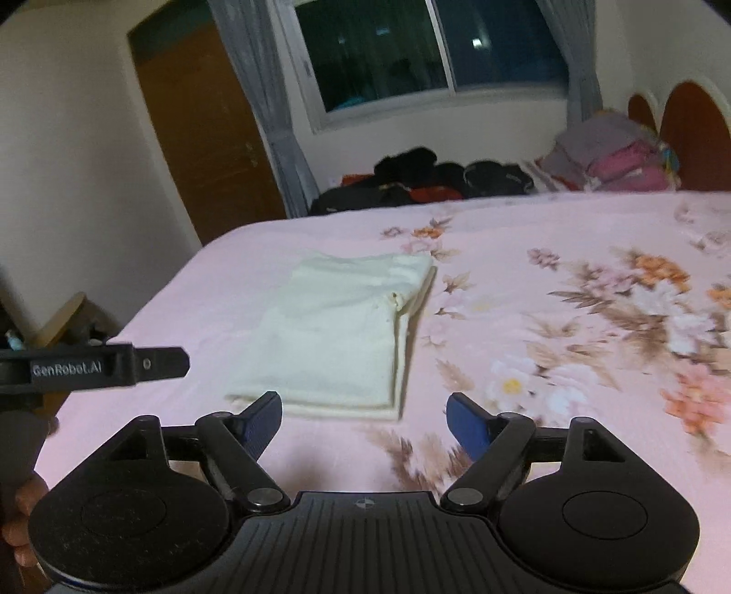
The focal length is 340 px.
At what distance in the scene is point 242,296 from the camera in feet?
1.737

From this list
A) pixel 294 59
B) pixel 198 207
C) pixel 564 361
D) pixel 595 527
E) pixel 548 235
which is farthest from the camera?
pixel 198 207

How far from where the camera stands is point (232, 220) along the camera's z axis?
234.7cm

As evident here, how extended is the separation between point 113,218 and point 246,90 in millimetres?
1261

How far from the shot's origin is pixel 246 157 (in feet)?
6.758

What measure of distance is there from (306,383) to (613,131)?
1898 mm

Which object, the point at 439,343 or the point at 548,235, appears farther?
the point at 548,235

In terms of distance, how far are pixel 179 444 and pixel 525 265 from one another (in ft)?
1.542

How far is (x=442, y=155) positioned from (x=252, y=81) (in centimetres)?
126.8

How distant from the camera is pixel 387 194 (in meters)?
1.320

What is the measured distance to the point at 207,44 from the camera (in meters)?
1.577

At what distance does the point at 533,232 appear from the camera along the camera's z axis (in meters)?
0.508

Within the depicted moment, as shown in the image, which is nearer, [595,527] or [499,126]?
[595,527]

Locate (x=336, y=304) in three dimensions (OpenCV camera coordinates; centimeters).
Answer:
(-2.3, -0.9, 29.8)

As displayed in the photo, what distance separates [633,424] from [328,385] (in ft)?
0.871

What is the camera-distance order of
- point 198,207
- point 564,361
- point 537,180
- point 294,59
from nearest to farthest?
point 564,361, point 537,180, point 294,59, point 198,207

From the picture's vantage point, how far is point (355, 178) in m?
1.677

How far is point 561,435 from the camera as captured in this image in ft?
0.253

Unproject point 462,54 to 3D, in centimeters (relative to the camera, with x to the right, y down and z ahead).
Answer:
(60.8, -158.0, 154.5)

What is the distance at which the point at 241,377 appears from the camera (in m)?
0.264

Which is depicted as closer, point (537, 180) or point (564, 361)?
point (564, 361)

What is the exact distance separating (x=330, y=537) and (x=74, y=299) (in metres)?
2.161

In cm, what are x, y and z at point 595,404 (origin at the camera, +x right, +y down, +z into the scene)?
(20.9, 8.0, 24.7)
